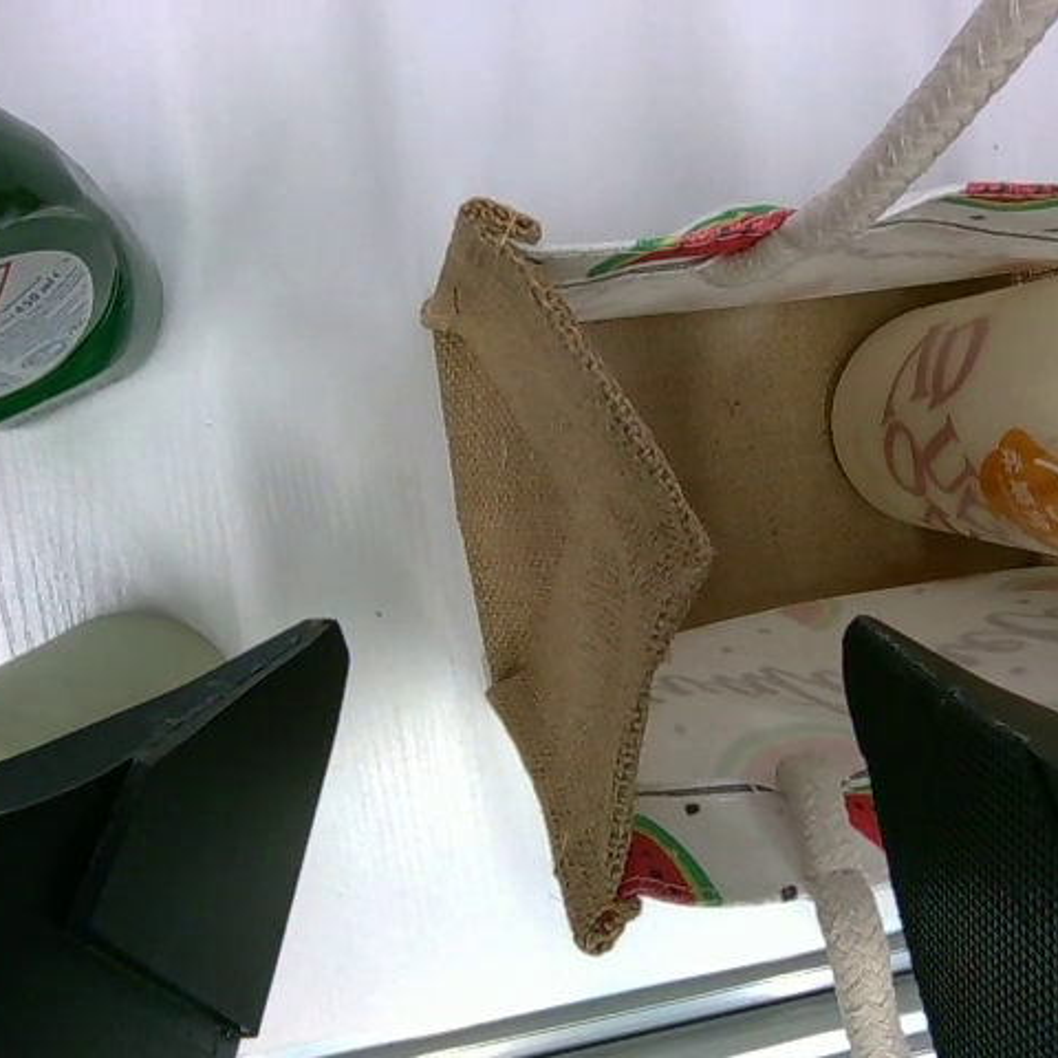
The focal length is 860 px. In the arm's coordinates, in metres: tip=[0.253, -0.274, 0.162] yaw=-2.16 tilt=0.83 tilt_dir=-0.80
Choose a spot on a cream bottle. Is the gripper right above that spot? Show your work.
Cream bottle: at (981, 417)
Going straight down, the gripper lands at: (495, 562)
Error right in the image ≈ 0.118 m
Error up in the image ≈ 0.043 m
Image right, in the arm's axes = (cos(yaw), sin(yaw)) = (cos(-2.16), sin(-2.16)) = (-0.556, -0.831)
Image up, in the arm's axes = (-sin(yaw), cos(yaw)) = (0.831, -0.556)
Move = error right × image right + error up × image up = 0.118 × (-0.556, -0.831) + 0.043 × (0.831, -0.556) = (-0.030, -0.122) m
Goal = tip + move = (0.253, -0.274) + (-0.030, -0.122) = (0.223, -0.396) m
Distance to move = √((-0.030)² + (-0.122)²) = 0.126 m
Lined up (within 0.02 m)? 0.126 ≥ 0.02, so no
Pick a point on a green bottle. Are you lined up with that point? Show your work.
Green bottle: at (12, 292)
Going straight down, the gripper lands at: (495, 562)
Error right in the image ≈ -0.109 m
Error up in the image ≈ 0.066 m
Image right, in the arm's axes = (cos(yaw), sin(yaw)) = (cos(-2.16), sin(-2.16)) = (-0.556, -0.831)
Image up, in the arm's axes = (-sin(yaw), cos(yaw)) = (0.831, -0.556)
Move = error right × image right + error up × image up = -0.109 × (-0.556, -0.831) + 0.066 × (0.831, -0.556) = (0.115, 0.054) m
Goal = tip + move = (0.253, -0.274) + (0.115, 0.054) = (0.368, -0.220) m
Distance to move = √(0.115² + 0.054²) = 0.127 m
Lined up (within 0.02 m)? 0.127 ≥ 0.02, so no
